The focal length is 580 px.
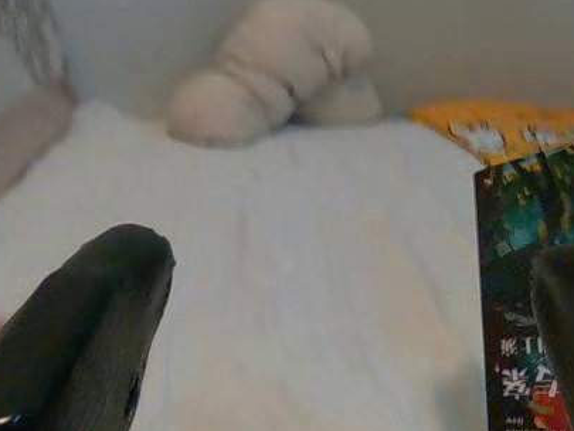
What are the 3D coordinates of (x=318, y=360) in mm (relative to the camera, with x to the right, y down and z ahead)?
(26, 121, 486)

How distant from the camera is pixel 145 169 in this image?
89.7cm

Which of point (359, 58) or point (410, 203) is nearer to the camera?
point (410, 203)

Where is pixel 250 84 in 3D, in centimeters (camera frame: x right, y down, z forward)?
(-6.7, -23.8, 105.5)

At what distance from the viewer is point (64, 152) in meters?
0.956

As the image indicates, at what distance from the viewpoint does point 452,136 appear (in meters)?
1.133

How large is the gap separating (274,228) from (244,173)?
19.7 cm

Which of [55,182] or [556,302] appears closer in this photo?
[556,302]

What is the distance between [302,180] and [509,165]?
1.673 feet

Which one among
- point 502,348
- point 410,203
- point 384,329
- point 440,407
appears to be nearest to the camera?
point 502,348

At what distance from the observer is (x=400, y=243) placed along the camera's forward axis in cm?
69.5

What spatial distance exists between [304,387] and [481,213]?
0.190m

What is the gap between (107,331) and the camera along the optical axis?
0.075 m

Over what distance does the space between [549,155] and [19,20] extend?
0.964 meters

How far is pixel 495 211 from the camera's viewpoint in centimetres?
38.2

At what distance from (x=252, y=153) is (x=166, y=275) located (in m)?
0.889

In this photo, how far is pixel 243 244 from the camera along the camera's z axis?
26.61 inches

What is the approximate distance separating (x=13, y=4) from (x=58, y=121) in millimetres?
212

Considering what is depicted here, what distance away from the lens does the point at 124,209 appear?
76.1 cm

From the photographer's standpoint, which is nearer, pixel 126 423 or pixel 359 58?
pixel 126 423

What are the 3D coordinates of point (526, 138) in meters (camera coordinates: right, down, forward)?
(0.478, -0.154, 1.141)

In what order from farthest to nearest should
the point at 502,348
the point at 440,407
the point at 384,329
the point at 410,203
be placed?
the point at 410,203
the point at 384,329
the point at 440,407
the point at 502,348

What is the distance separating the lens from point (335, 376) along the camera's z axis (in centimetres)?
46.9
